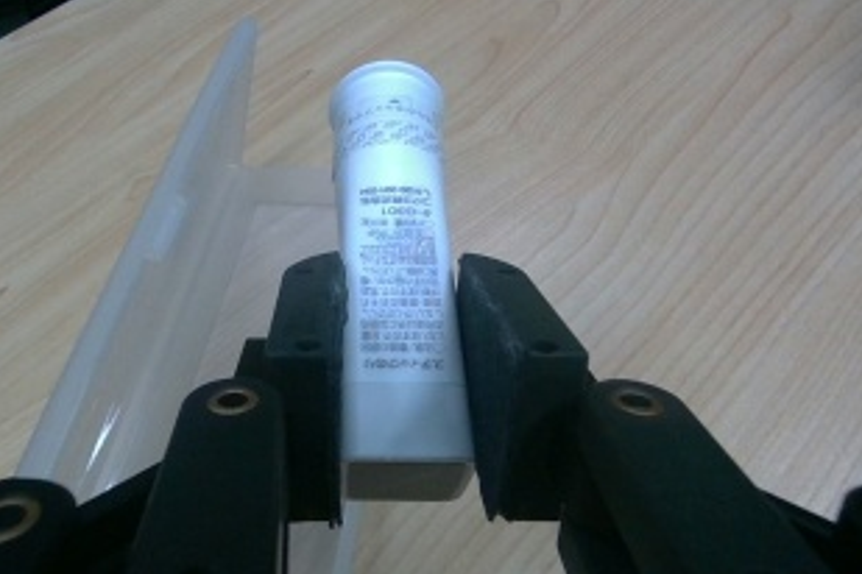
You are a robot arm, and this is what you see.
[INFO] the white tube camera range (millimeters): 106
[INFO] estimated width of the white tube (millimeters): 18
